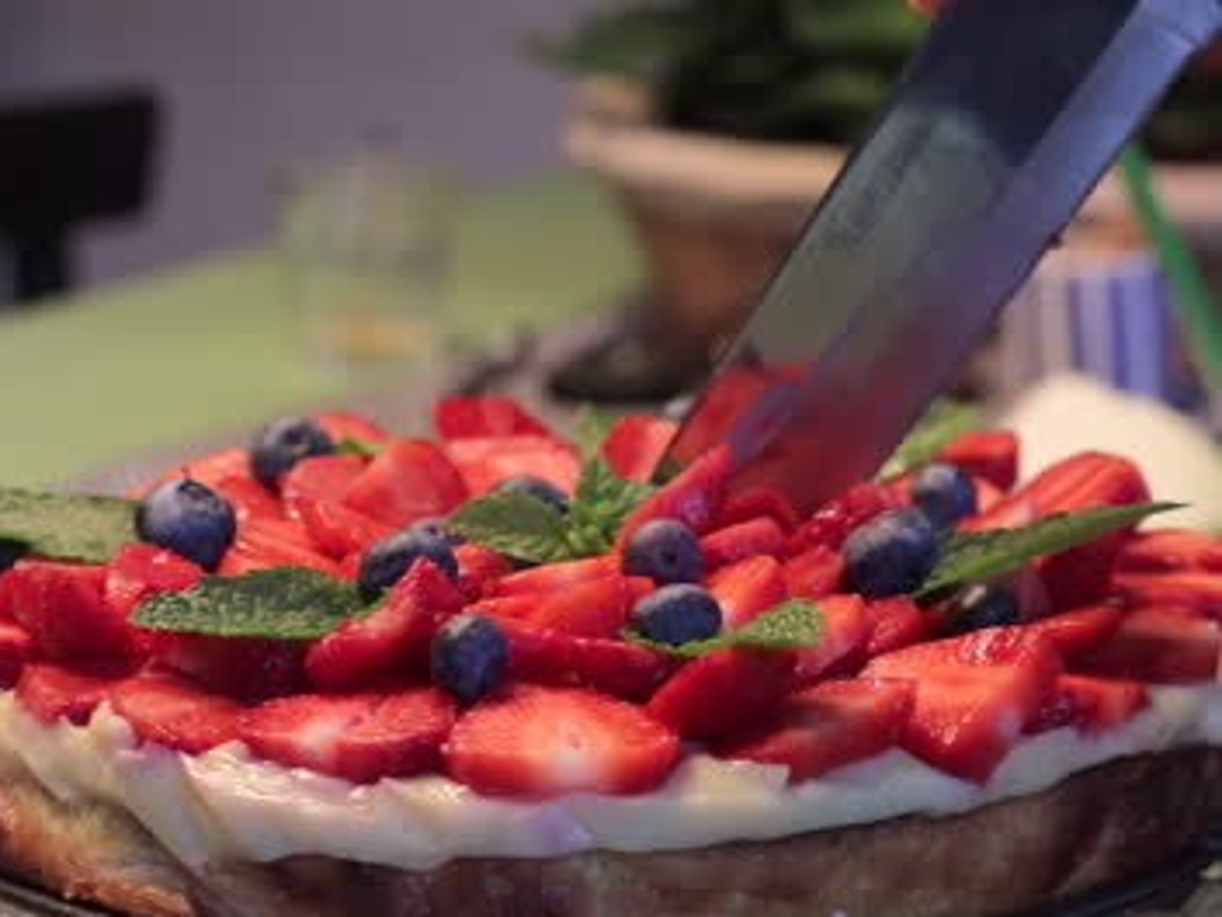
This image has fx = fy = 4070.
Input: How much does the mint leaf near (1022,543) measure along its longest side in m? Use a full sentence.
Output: In real life, the mint leaf near (1022,543) is about 0.044 m long.
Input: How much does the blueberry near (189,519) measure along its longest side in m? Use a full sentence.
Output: In real life, the blueberry near (189,519) is about 0.017 m long.
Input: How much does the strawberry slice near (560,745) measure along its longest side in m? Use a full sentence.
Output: In real life, the strawberry slice near (560,745) is about 0.034 m long.
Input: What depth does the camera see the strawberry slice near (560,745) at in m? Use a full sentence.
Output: Along the camera's viewing axis, the strawberry slice near (560,745) is 0.602 m out.
